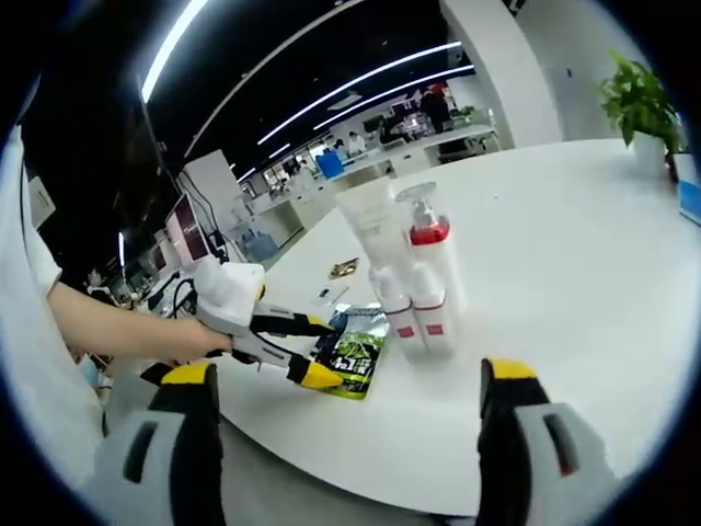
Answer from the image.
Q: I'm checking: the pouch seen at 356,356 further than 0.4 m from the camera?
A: nope
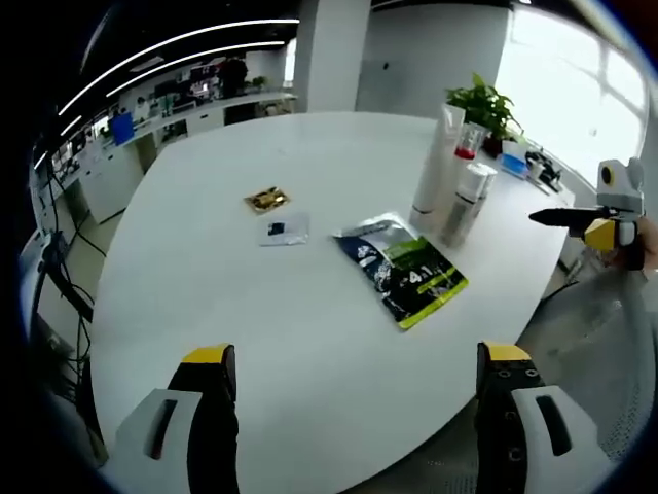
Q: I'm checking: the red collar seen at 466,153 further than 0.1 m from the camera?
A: yep
